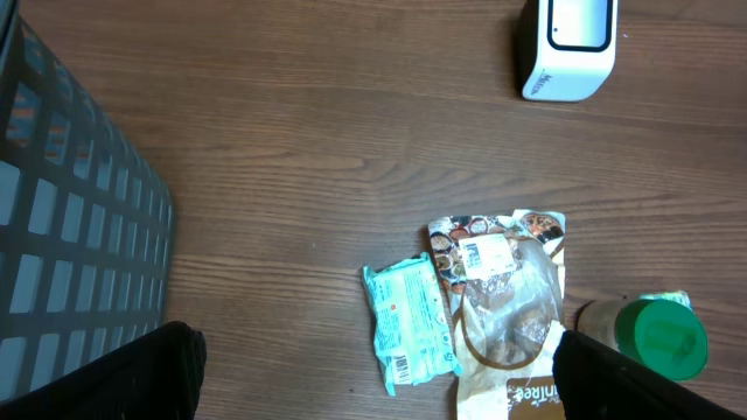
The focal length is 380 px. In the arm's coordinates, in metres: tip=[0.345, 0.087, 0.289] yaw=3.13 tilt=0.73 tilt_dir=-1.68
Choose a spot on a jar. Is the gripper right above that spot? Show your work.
Jar: pixel (651, 330)
Where the gripper would land: (348, 323)
Error right in the image ~ 0.255 m
Error up in the image ~ -0.004 m
Image right, in the arm's axes = (cos(yaw), sin(yaw)) = (cos(3.13), sin(3.13)) = (-1.000, 0.012)
Image up, in the arm's axes = (-sin(yaw), cos(yaw)) = (-0.012, -1.000)
Move = error right * image right + error up * image up = 0.255 * (-1.000, 0.012) + (-0.004) * (-0.012, -1.000) = (-0.255, 0.007) m
Goal = tip + move = (0.345, 0.087) + (-0.255, 0.007) = (0.090, 0.094) m
Distance to move = sqrt((-0.255)**2 + 0.007**2) = 0.255 m
Lined up (within 0.02 m)? 0.255 >= 0.02, so no
